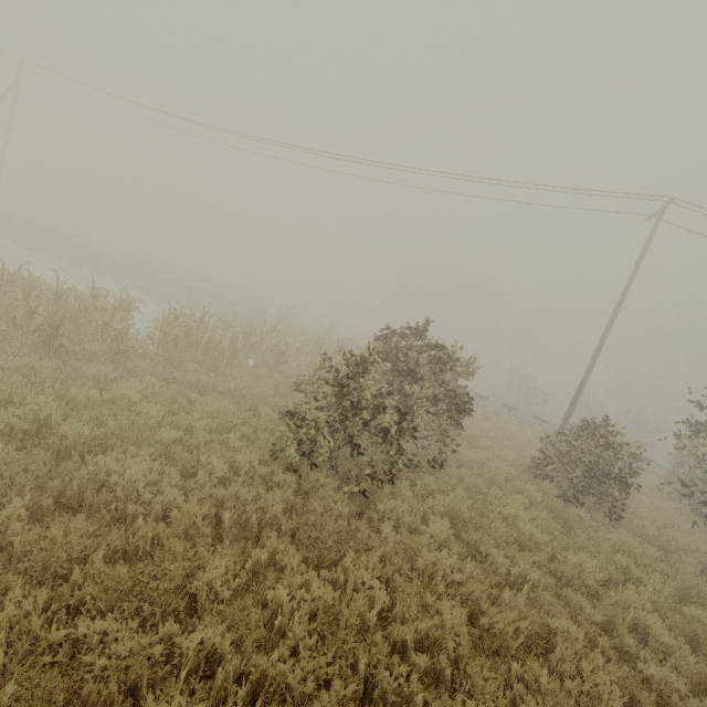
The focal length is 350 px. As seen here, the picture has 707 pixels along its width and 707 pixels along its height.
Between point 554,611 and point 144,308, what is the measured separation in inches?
957

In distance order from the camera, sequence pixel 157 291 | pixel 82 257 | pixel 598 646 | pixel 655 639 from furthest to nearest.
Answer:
pixel 82 257
pixel 157 291
pixel 655 639
pixel 598 646

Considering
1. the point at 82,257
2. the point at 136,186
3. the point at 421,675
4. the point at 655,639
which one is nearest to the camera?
the point at 421,675

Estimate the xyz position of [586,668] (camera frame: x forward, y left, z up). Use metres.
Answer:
(4.12, -2.71, -3.68)

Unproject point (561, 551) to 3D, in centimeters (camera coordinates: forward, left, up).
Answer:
(743, -438, -417)

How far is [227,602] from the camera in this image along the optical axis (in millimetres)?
3979

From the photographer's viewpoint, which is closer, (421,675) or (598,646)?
(421,675)

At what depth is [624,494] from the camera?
1031 cm

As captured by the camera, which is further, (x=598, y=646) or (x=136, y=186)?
(x=136, y=186)

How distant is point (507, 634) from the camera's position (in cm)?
441

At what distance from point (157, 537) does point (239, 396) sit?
19.6 ft

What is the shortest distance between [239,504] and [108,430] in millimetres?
2694

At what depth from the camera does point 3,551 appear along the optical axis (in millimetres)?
3674

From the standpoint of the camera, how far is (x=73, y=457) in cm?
519

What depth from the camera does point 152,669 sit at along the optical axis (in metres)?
2.87

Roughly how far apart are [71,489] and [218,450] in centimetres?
200

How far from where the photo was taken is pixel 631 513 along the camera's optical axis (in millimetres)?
11195

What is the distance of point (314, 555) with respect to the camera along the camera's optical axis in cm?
493

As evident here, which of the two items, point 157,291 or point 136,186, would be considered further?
point 136,186

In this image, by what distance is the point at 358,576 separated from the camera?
456 centimetres
